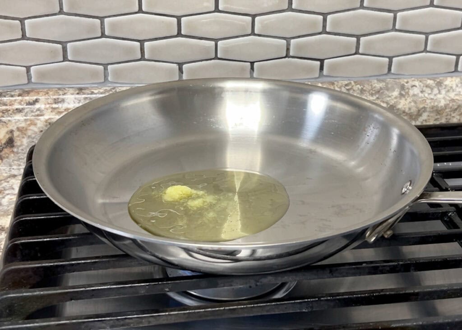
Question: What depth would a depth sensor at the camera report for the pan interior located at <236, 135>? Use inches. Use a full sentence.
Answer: The distance from the camera to the pan interior located at <236, 135> is 25.8 inches.

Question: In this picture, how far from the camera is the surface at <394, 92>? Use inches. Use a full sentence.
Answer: Judging by eye, the surface at <394, 92> is 27.7 inches from the camera.

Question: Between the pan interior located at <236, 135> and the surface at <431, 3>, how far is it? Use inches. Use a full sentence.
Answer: The vector from the surface at <431, 3> to the pan interior located at <236, 135> has a length of 7.8 inches.

